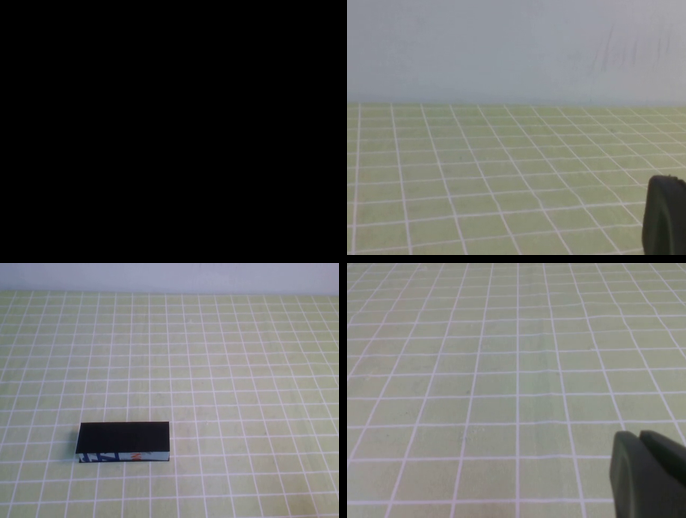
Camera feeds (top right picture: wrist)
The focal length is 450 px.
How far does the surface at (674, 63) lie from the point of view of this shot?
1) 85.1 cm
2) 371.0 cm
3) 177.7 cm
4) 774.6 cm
1
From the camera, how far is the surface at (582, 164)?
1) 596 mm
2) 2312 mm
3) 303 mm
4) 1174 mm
1
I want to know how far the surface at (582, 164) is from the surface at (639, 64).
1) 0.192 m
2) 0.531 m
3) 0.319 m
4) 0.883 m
3
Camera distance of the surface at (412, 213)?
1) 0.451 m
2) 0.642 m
1
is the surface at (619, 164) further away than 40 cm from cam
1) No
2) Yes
2
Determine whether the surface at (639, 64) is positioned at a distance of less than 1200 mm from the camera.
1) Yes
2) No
1
